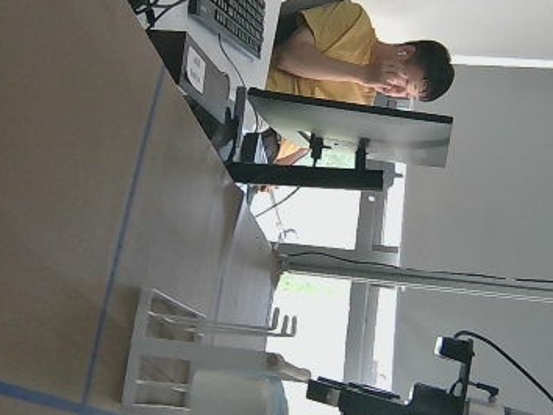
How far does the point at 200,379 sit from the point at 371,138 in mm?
592

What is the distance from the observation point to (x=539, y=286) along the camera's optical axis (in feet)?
4.78

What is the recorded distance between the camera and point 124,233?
0.80 m

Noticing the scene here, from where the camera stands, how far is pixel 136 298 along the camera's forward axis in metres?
0.85

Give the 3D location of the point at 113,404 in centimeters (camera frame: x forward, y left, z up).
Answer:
(81.2, 18.0, -21.8)

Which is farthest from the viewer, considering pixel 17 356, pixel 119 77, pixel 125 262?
pixel 125 262

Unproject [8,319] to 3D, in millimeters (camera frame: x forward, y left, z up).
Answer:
(600, 219, -91)

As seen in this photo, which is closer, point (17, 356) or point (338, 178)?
point (17, 356)

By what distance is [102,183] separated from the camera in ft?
2.43

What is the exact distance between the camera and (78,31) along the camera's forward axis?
2.180 feet

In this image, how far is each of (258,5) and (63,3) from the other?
0.99 meters

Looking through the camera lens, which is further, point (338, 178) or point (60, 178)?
point (338, 178)

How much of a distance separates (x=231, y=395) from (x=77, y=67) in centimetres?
39.5

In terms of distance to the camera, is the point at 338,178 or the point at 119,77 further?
the point at 338,178

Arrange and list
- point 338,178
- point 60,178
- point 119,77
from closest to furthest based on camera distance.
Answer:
1. point 60,178
2. point 119,77
3. point 338,178

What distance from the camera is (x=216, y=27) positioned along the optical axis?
1.32m

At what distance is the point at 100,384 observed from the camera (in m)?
0.78

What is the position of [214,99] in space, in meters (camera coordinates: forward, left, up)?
(1.196, 0.102, 0.180)

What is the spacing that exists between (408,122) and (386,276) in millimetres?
508

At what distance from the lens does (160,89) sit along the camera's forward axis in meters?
0.87

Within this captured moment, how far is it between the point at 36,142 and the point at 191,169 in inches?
15.46

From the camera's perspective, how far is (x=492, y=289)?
148.0 cm

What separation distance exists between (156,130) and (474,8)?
2148mm
